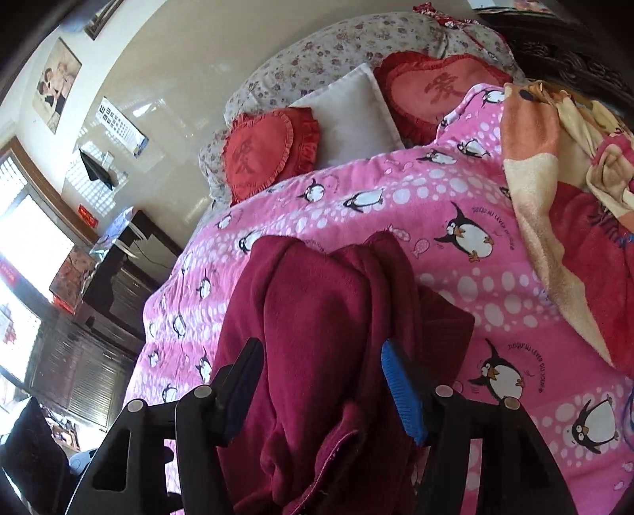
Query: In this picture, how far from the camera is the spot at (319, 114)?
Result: 57.7 centimetres.
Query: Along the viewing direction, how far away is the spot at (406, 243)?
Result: 22.2 centimetres.
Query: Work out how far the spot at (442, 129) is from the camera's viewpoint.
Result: 35.2 centimetres.
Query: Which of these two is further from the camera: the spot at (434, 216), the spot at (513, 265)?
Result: The spot at (434, 216).
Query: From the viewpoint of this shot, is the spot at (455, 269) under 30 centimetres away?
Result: Yes.
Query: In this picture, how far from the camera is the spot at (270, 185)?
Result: 64.9 centimetres.
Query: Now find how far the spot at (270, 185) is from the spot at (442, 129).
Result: 47.4 centimetres.
